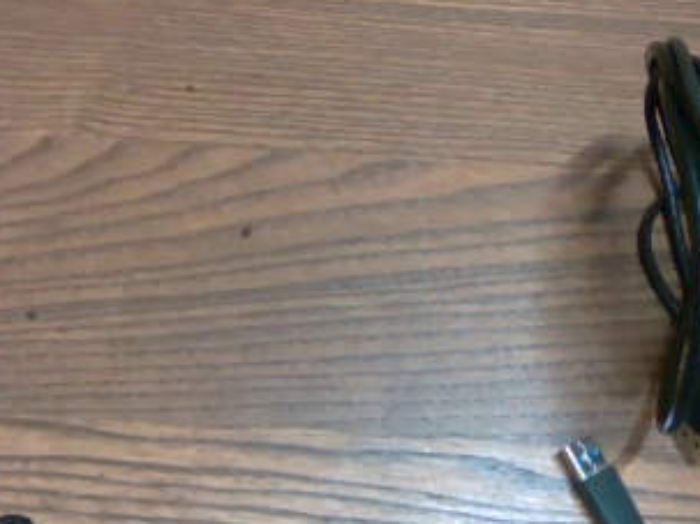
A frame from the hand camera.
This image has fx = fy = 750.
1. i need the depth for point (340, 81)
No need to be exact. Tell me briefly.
From where the picture was taken, point (340, 81) is about 34 centimeters away.
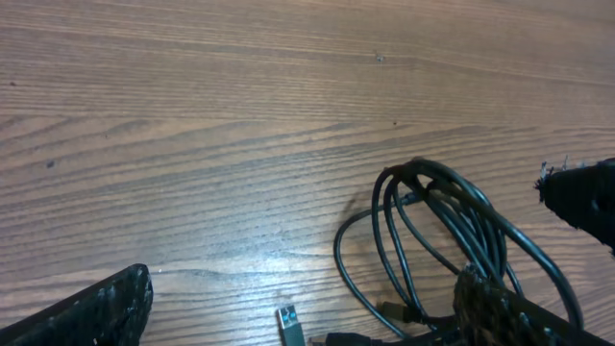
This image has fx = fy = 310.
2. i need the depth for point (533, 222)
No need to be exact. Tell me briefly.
From where the picture was taken, point (533, 222) is about 32 centimeters away.
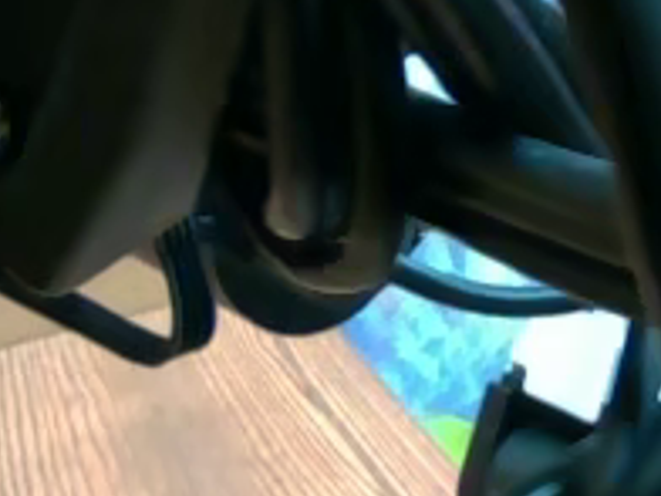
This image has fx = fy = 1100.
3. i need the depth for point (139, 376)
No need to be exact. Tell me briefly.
From where the picture was taken, point (139, 376) is about 81 centimeters away.
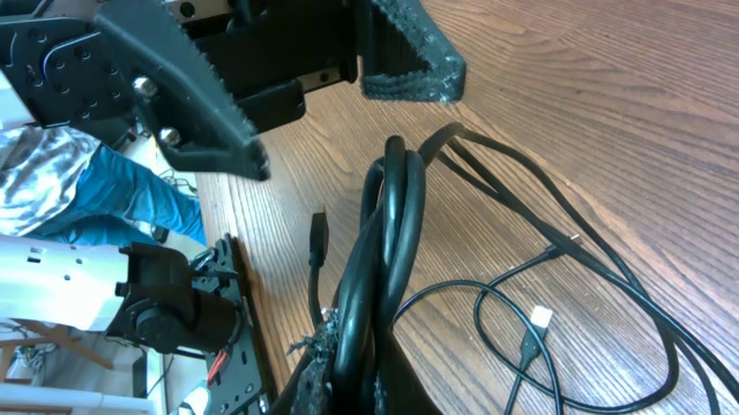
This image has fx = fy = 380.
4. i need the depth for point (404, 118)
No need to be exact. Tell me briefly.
From where the picture was taken, point (404, 118) is about 51 centimeters away.
